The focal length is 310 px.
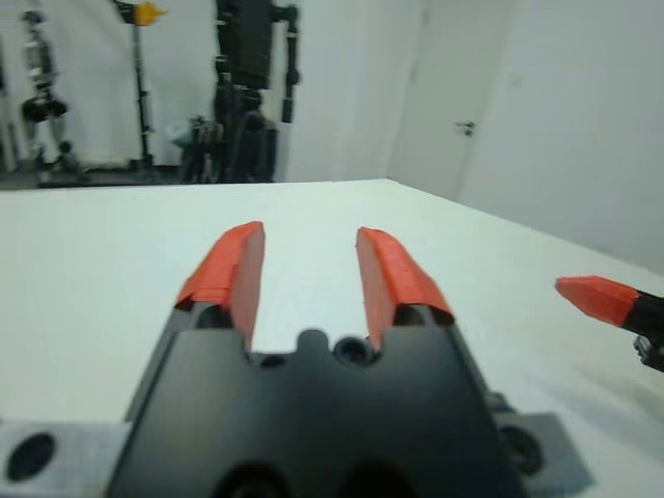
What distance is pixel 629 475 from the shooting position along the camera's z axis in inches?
7.70

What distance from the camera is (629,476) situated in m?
0.195
